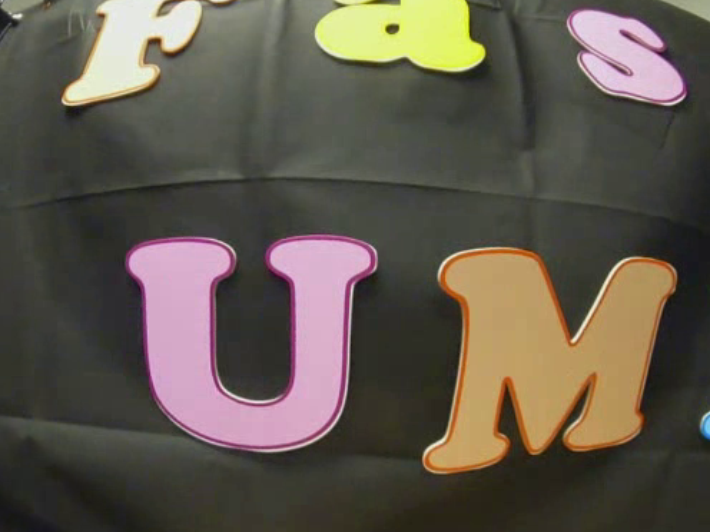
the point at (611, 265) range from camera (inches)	19.9
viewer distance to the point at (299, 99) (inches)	21.9
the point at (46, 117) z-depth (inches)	22.3
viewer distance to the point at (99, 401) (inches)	20.5
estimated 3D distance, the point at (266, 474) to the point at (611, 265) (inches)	21.0
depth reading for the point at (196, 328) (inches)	20.7
